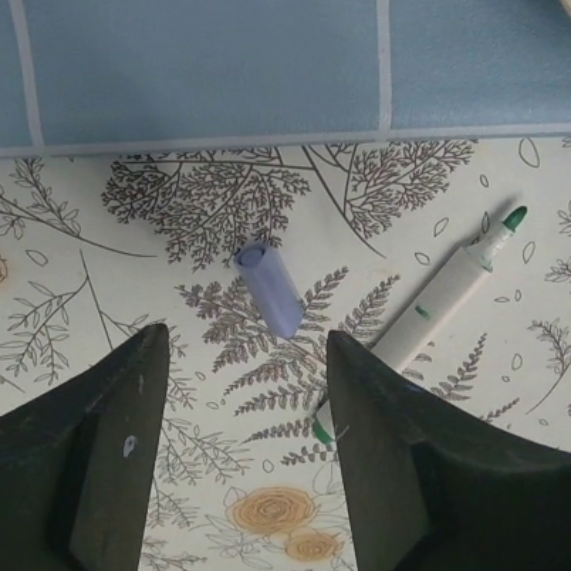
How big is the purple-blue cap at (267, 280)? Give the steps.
Physical size ≈ 3.2 cm
Endpoints: (249, 244), (294, 333)
Size in the image = √((294 − 249)² + (333 − 244)²) = 100 px
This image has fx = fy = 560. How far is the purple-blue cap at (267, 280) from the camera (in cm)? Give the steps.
Depth = focal length × physical size / size in the image = 560 × 3.2 / 100 = 17.9 cm
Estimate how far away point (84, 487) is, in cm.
7.6
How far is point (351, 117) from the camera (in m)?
0.13
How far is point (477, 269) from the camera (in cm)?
16.9
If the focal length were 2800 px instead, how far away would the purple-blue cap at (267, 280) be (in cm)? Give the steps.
Depth = focal length × physical size / size in the image = 2800 × 3.2 / 100 = 89.6 cm
